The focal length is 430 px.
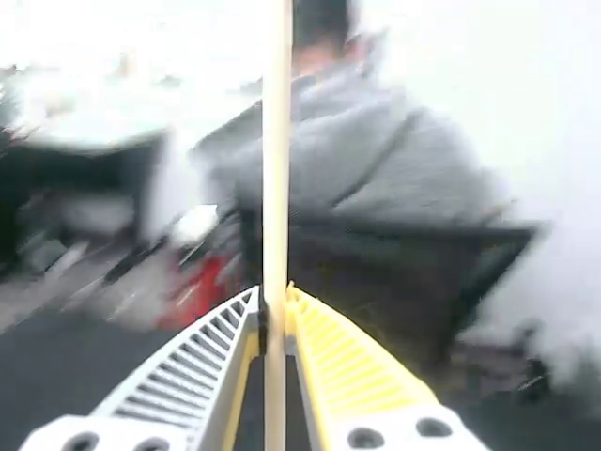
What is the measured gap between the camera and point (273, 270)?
128 millimetres

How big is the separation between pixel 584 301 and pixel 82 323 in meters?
1.223

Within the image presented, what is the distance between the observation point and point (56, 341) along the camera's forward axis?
562mm

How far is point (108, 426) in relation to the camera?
0.071m

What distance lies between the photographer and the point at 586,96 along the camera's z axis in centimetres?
102.5

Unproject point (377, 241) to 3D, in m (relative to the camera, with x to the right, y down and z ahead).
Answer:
(0.124, 0.031, 0.607)

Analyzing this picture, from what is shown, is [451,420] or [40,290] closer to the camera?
[451,420]

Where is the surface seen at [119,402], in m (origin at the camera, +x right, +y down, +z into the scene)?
(-0.032, 0.034, 0.080)

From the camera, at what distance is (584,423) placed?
0.506 metres

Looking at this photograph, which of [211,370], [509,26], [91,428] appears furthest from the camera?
[509,26]

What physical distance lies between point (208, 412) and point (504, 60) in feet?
4.218

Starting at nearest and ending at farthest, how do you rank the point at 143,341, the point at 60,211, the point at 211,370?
the point at 211,370, the point at 143,341, the point at 60,211

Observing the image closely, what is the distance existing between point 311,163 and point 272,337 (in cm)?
49.9

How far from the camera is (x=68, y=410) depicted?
459 mm

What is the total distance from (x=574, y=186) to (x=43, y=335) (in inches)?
47.18

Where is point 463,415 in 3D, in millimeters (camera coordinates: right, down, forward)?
(204, 230, 505)

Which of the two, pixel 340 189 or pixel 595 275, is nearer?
pixel 340 189

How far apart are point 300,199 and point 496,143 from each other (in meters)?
0.816

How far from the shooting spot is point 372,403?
0.081m

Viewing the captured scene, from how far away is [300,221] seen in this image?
61.7 cm

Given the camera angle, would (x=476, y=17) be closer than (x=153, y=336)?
No

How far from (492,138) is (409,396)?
126.0cm

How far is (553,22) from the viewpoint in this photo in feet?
3.425
